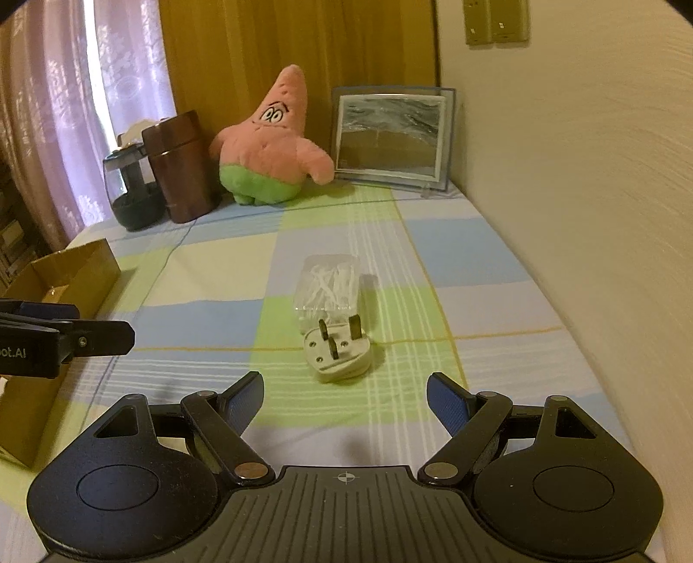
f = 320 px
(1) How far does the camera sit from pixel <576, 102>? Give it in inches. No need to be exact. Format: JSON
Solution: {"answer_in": 7}
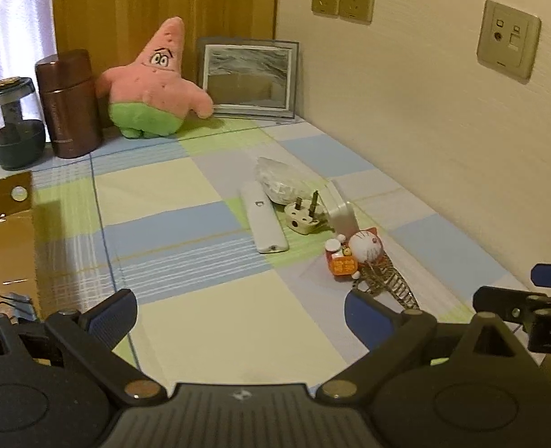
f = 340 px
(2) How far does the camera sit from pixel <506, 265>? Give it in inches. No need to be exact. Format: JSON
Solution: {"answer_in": 16}
